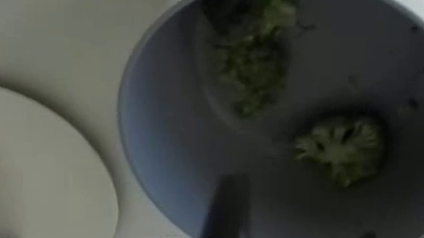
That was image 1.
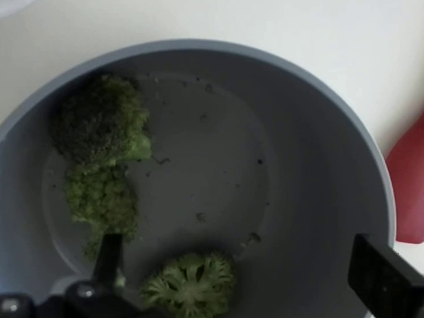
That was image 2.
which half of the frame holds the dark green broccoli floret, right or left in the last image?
left
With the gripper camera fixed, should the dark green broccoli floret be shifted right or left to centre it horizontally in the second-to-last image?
left
